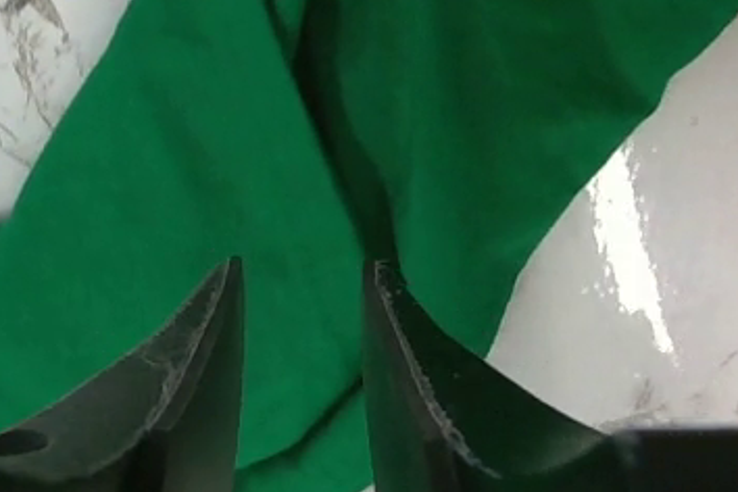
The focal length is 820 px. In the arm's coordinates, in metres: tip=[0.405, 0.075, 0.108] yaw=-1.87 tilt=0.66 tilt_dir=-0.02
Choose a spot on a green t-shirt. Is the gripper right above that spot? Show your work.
Green t-shirt: at (417, 23)
Going straight down, the gripper lands at: (367, 174)
Error right in the image: about 0.013 m
Error up in the image: about 0.042 m
Image right, in the arm's axes = (cos(yaw), sin(yaw)) = (cos(-1.87), sin(-1.87)) = (-0.295, -0.956)
Image up, in the arm's axes = (-sin(yaw), cos(yaw)) = (0.956, -0.295)
Move = error right * image right + error up * image up = 0.013 * (-0.295, -0.956) + 0.042 * (0.956, -0.295) = (0.036, -0.025) m
Target = tip + move = (0.405, 0.075) + (0.036, -0.025) = (0.441, 0.050) m
Distance to move = sqrt(0.036^2 + (-0.025)^2) = 0.044 m
Lined up (within 0.02 m)? 0.044 >= 0.02, so no
